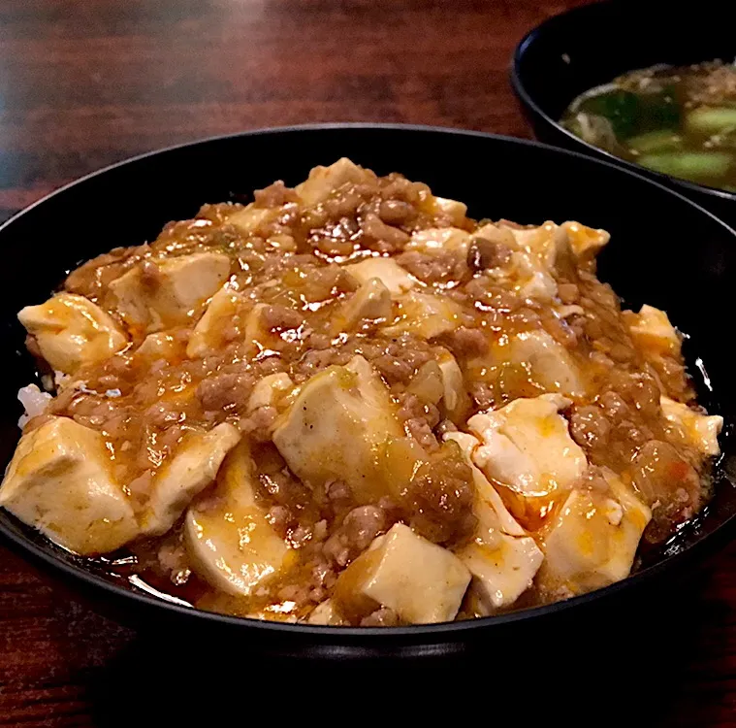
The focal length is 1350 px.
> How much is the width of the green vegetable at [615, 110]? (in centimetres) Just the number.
2
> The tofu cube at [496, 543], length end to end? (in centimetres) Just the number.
3
